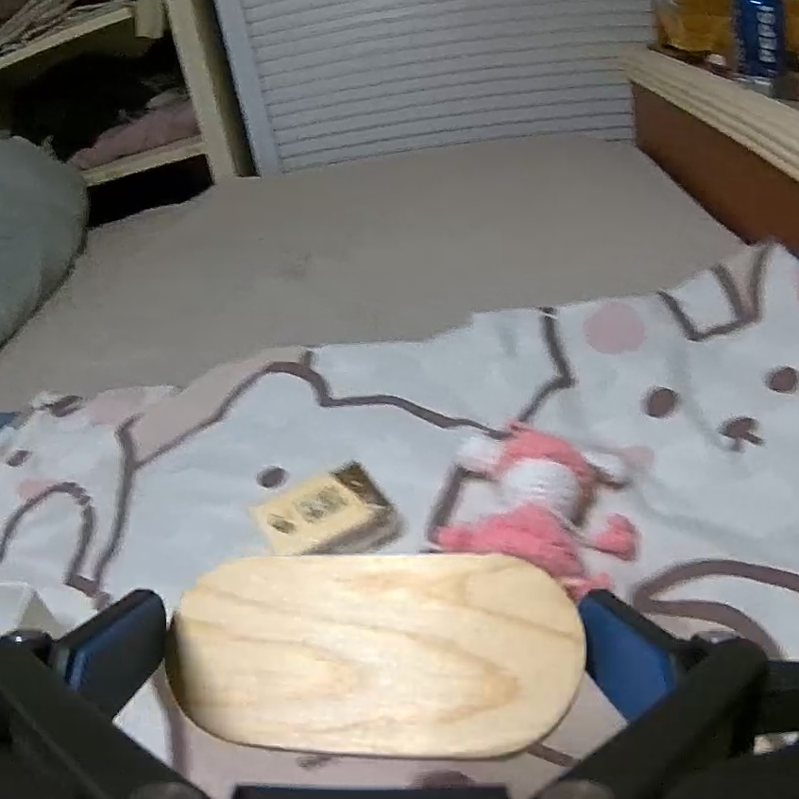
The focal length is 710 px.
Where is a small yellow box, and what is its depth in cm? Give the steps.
Position in the image: (325, 521)
Endpoints: (264, 542), (385, 496)
Size in pixels = √((385 - 264)² + (542 - 496)²) = 129 px
True size ≈ 7.3 cm
Distance = focal length × true size / size in pixels = 710 × 7.3 / 129 = 40.2 cm
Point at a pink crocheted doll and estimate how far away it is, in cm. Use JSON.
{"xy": [537, 502], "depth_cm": 35.4}
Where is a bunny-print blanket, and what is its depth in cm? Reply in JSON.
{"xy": [788, 450], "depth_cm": 36.0}
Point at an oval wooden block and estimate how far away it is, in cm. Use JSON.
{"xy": [377, 668], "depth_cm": 11.7}
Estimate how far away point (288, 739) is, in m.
0.11
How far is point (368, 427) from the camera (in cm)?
49.1
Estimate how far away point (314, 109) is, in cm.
104.0
